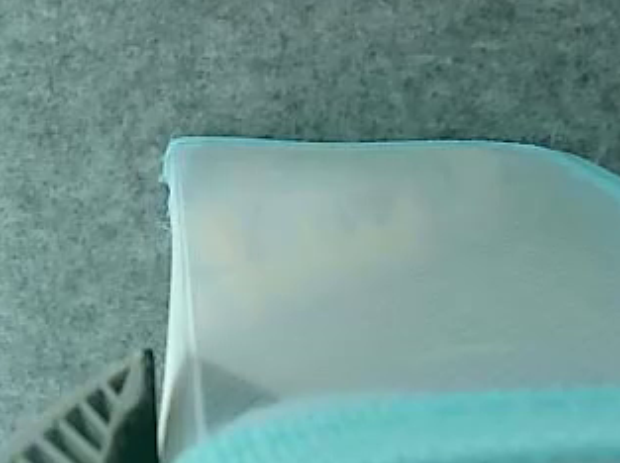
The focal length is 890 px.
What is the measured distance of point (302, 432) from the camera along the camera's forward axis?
0.337ft

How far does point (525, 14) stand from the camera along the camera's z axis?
0.921ft

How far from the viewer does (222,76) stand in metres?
0.276

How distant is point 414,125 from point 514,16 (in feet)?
0.148

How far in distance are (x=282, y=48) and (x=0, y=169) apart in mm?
94

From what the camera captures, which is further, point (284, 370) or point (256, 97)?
point (256, 97)

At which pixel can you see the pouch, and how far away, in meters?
[424,301], 0.237 meters

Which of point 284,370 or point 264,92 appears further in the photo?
point 264,92

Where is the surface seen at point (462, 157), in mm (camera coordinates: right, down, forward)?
(45, -22, 267)

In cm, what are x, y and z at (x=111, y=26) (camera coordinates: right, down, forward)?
(-6.1, -6.3, 27.6)

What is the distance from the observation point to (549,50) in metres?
0.280

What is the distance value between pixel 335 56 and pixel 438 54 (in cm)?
3.1

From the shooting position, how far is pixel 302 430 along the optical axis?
103 mm

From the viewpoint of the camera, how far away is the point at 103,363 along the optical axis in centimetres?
26.3

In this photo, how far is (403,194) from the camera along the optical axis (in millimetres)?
254

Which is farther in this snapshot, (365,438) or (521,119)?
(521,119)

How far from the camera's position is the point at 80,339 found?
0.264 m

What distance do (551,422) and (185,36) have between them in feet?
0.652
